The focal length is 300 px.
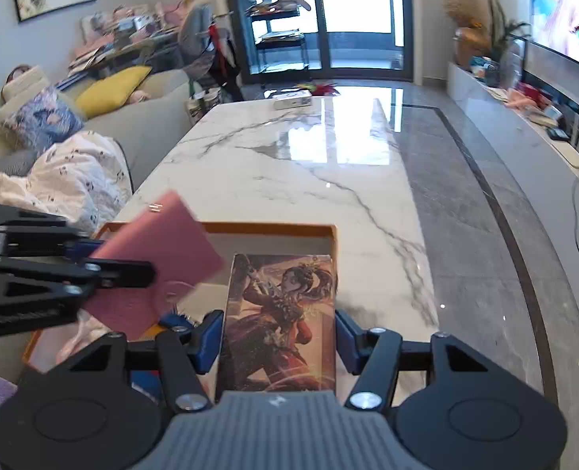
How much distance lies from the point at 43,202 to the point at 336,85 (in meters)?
2.330

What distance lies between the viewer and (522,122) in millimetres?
990

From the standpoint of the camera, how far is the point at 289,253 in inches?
12.44

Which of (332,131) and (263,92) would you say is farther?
(263,92)

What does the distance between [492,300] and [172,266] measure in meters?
0.900

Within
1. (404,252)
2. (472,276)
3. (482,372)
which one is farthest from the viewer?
(472,276)

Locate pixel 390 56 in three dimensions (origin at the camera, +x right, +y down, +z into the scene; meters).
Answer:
(0.977, -1.719, 2.370)

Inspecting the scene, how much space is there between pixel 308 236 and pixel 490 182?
1.266m

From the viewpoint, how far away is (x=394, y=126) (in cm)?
162.1

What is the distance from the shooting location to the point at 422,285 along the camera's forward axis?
1.167 ft

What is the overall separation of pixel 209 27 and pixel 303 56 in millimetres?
940

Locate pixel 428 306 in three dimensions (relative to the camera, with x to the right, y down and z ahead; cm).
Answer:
(17.2, 8.7, 33.3)

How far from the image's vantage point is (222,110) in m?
0.933

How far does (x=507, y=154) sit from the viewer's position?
47.23 inches

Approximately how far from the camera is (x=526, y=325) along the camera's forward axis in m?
0.644

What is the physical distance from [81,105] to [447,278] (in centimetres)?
192.7

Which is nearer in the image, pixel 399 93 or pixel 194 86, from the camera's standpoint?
pixel 194 86

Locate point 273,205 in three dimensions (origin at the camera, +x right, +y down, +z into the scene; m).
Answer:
(-0.027, -0.051, 0.513)

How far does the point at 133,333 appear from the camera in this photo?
17.5cm

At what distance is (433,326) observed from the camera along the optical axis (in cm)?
31.2

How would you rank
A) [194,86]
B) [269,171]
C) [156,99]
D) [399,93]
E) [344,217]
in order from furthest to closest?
[399,93], [194,86], [156,99], [269,171], [344,217]

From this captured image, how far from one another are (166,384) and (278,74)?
2803 millimetres

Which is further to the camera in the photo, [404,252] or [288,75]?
[288,75]
